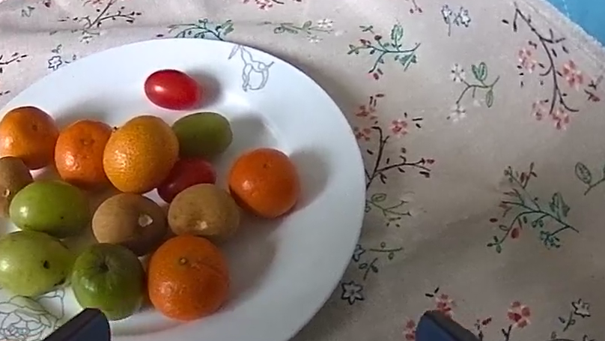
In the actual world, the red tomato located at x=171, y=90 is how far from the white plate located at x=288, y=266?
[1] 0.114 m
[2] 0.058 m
1
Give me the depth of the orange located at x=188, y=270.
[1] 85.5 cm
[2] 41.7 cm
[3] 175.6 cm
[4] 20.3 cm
4
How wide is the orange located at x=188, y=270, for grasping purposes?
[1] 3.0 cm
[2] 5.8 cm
1
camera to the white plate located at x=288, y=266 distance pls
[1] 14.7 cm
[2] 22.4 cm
2
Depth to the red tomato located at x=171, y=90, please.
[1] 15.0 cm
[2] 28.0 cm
2
